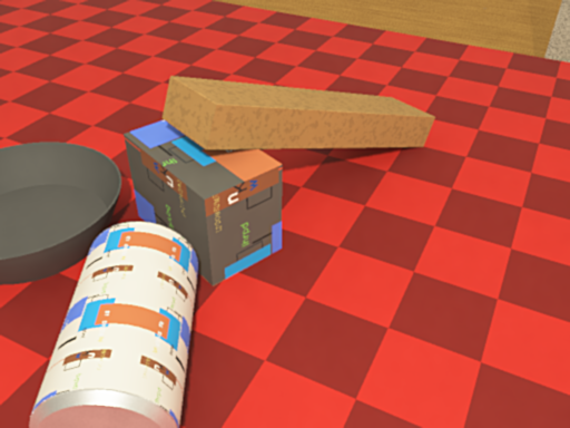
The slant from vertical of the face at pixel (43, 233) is 90°.
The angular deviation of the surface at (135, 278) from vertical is 78°.
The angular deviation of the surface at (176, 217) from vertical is 0°.
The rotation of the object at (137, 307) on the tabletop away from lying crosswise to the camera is 88°.
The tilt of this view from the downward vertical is 52°.
